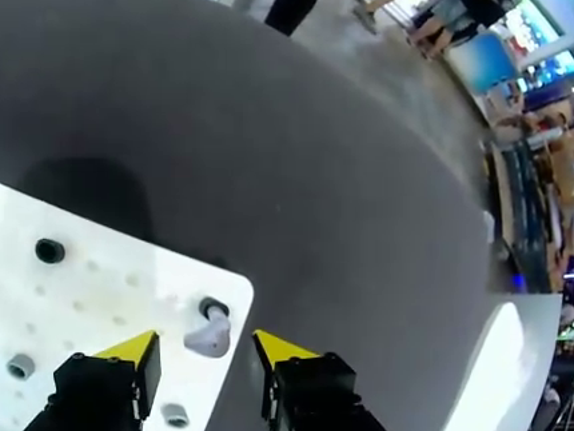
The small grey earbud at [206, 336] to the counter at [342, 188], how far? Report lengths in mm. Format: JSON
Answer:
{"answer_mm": 123}
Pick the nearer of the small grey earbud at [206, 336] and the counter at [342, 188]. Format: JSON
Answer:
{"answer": "small grey earbud"}
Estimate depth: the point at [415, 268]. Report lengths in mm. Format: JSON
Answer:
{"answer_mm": 208}
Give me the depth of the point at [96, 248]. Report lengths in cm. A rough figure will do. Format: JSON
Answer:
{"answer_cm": 10}
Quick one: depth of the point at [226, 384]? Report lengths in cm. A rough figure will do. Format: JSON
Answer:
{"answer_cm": 12}
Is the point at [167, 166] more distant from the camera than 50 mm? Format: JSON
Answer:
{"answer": true}
